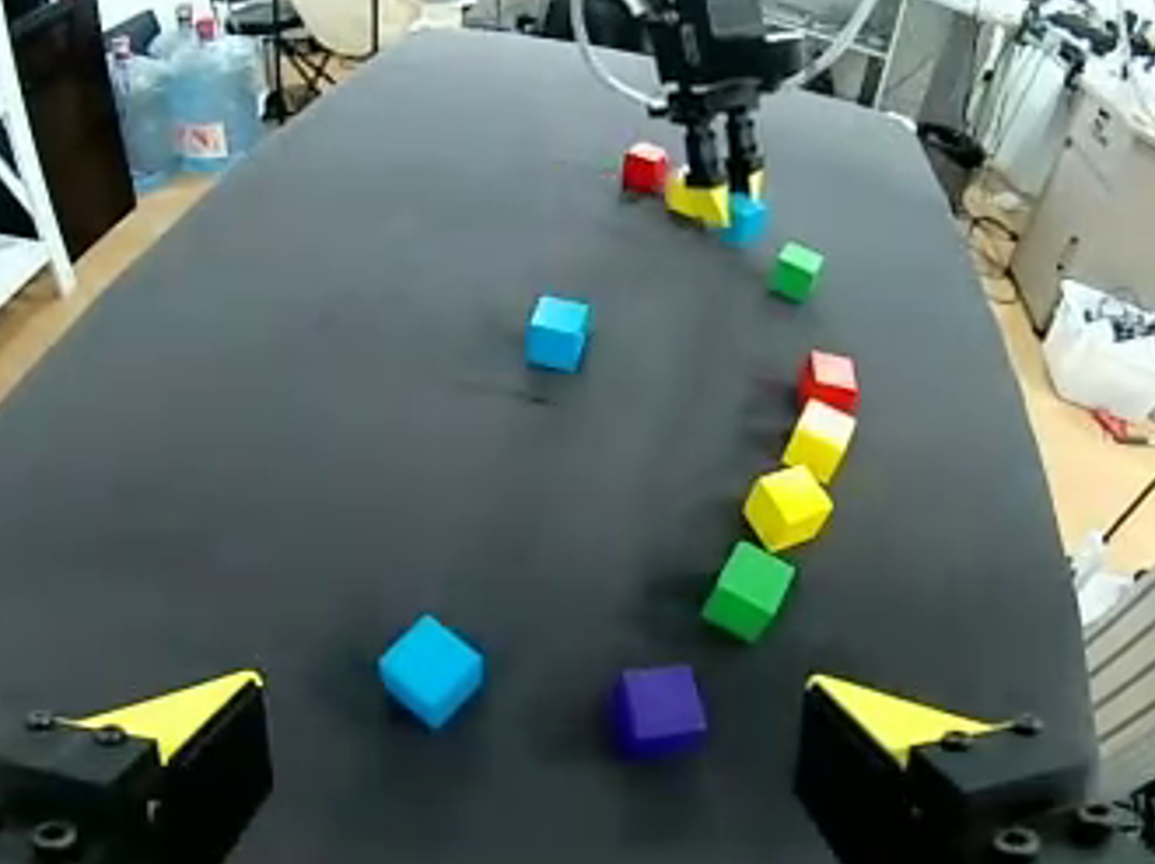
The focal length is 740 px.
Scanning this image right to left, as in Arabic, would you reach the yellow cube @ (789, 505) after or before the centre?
before
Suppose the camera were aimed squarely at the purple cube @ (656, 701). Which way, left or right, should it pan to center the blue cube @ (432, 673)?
left
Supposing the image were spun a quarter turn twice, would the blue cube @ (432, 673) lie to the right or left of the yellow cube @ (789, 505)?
right
